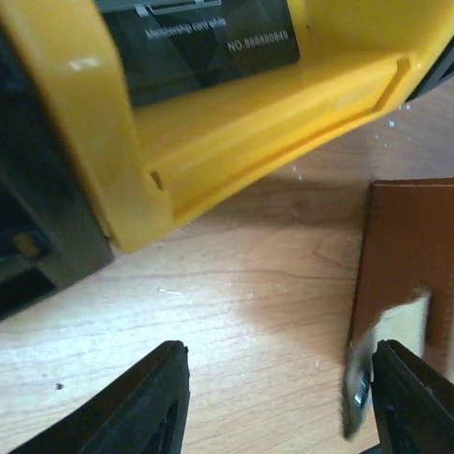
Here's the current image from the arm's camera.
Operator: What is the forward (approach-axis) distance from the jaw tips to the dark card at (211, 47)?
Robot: ~3 inches
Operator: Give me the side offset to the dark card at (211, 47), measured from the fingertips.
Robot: 1 inch to the left
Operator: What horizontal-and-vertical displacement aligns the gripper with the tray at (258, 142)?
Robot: 0 inches to the left; 2 inches up
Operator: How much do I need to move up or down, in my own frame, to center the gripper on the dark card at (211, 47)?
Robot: 3 inches up
